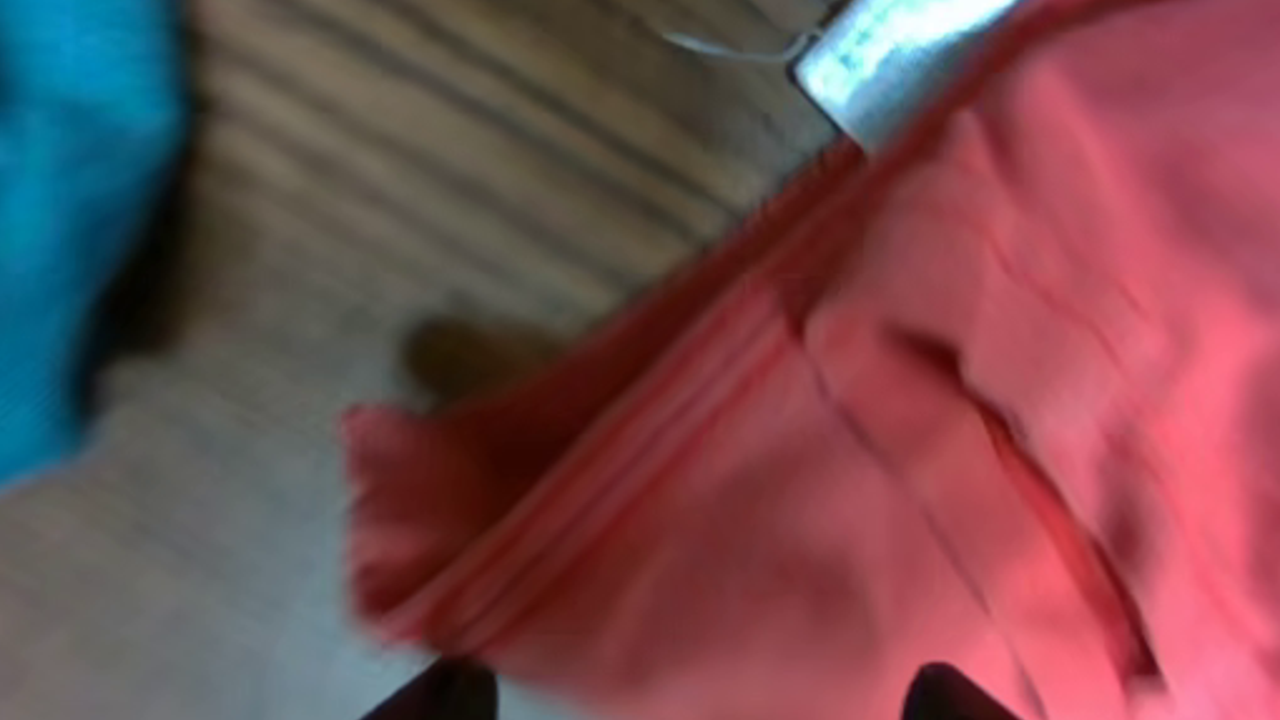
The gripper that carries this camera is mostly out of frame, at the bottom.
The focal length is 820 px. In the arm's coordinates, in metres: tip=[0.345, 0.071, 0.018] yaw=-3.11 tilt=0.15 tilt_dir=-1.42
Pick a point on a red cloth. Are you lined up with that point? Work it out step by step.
Red cloth: pixel (1045, 427)
Going straight down, the gripper lands at: (703, 583)
Gap right in the picture ~ 0.048 m
Gap up in the picture ~ 0.025 m
Picture right, in the arm's axes = (cos(yaw), sin(yaw)) = (cos(-3.11), sin(-3.11)) = (-1.000, -0.032)
Picture up, in the arm's axes = (-sin(yaw), cos(yaw)) = (0.032, -1.000)
Move = gap right * picture right + gap up * picture up = 0.048 * (-1.000, -0.032) + 0.025 * (0.032, -1.000) = (-0.047, -0.027) m
New position = tip + move = (0.345, 0.071) + (-0.047, -0.027) = (0.298, 0.044) m
Length of the move = sqrt((-0.047)**2 + (-0.027)**2) = 0.054 m
Lined up (within 0.02 m)? 0.054 >= 0.02, so no
